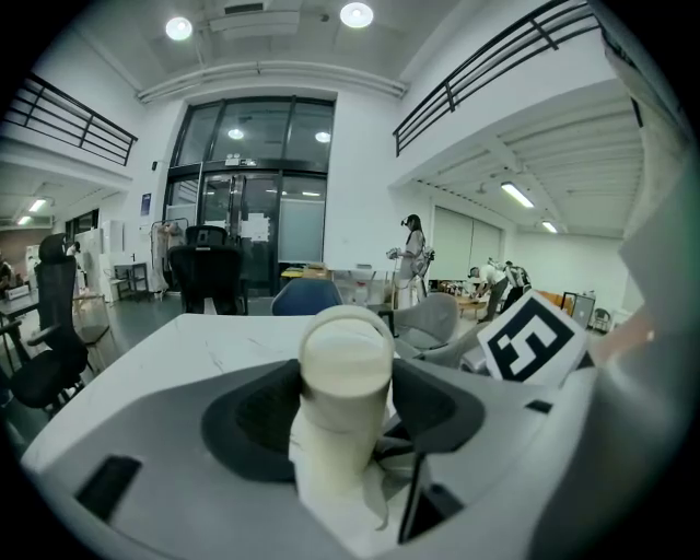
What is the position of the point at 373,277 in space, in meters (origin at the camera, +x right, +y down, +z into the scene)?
(0.487, -0.052, 2.994)

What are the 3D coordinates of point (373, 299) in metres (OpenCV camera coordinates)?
(0.511, 0.369, 3.129)

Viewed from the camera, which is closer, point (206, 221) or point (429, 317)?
point (429, 317)

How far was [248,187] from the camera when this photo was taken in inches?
102.47

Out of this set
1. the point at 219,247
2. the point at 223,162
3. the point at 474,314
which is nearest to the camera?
the point at 219,247

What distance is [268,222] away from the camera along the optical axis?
9.284 ft

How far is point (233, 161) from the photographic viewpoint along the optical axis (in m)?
2.326

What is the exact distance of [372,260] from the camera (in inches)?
124.30

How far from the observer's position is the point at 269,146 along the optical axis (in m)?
2.539

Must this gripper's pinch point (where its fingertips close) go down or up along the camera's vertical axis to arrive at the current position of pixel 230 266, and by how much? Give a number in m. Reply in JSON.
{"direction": "up", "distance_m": 0.149}

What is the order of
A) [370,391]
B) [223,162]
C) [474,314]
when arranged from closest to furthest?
[370,391] → [223,162] → [474,314]

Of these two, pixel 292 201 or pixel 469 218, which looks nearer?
pixel 292 201

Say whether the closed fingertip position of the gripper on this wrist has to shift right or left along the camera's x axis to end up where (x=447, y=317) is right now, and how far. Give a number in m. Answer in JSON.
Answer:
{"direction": "right", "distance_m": 0.565}

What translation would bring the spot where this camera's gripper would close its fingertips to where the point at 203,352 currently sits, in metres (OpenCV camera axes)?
(-0.351, 0.122, 0.193)

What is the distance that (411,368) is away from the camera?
0.245 ft

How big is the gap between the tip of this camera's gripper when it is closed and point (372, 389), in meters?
0.038

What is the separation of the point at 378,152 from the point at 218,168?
3156mm

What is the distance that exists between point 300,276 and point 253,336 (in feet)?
7.723

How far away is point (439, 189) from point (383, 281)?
256.1cm

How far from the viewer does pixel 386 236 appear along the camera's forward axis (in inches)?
123.91

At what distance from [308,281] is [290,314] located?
0.228 meters

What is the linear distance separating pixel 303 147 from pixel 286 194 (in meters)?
1.062

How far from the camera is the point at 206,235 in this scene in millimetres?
831

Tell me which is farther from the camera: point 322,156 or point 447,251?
point 447,251

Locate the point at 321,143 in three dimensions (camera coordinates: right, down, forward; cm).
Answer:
(-52.5, -277.0, 275.8)

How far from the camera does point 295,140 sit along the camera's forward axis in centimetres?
263.5

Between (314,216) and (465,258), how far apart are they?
395.5 centimetres
